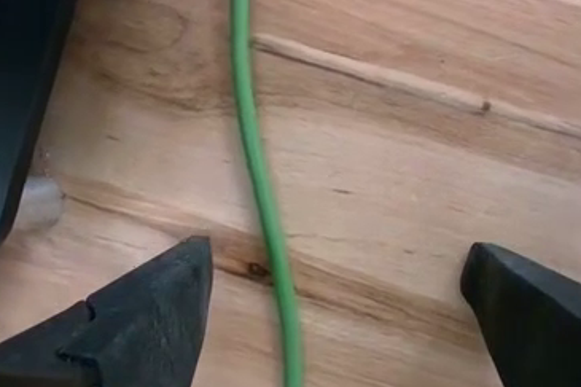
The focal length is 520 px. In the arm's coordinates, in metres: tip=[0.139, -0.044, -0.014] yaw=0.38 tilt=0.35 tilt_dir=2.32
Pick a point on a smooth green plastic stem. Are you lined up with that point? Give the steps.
Smooth green plastic stem: at (266, 188)
Going straight down, the gripper lands at: (352, 266)
Error right in the picture ≈ -0.018 m
Error up in the picture ≈ 0.017 m
Picture right, in the arm's axes = (cos(yaw), sin(yaw)) = (cos(0.38), sin(0.38)) = (0.929, 0.371)
Picture up, in the arm's axes = (-sin(yaw), cos(yaw)) = (-0.371, 0.929)
Move = error right * picture right + error up * picture up = -0.018 * (0.929, 0.371) + 0.017 * (-0.371, 0.929) = (-0.023, 0.009) m
Goal = tip + move = (0.139, -0.044) + (-0.023, 0.009) = (0.116, -0.035) m
Distance to move = sqrt((-0.023)^2 + 0.009^2) = 0.025 m
Lined up (within 0.02 m)? 0.025 >= 0.02, so no
